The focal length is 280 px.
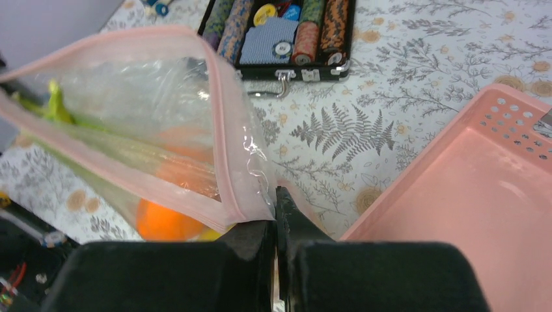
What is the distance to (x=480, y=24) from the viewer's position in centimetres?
45.3

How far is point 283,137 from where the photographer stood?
45.3cm

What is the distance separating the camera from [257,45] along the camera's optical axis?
51.0 centimetres

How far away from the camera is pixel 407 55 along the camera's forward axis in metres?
0.461

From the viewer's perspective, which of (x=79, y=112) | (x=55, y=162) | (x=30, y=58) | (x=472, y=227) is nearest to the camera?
(x=79, y=112)

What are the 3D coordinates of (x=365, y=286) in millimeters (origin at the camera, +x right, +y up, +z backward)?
(9, -14, -31)

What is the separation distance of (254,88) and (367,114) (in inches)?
7.94

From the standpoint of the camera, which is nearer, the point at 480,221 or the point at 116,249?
the point at 116,249

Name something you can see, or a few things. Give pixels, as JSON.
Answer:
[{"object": "orange", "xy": [159, 221]}, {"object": "pink zipper strip", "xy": [221, 123]}]

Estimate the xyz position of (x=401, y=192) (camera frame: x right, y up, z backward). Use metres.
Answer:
(0.160, -0.044, -0.365)

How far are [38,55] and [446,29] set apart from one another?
2.888ft

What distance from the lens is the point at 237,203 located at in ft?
0.330

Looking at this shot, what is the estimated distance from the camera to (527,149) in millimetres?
332

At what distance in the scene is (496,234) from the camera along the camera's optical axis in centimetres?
33.1

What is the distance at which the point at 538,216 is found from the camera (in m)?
0.328

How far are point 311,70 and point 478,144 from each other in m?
0.258

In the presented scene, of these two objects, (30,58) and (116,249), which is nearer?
(116,249)

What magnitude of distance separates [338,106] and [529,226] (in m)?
0.286
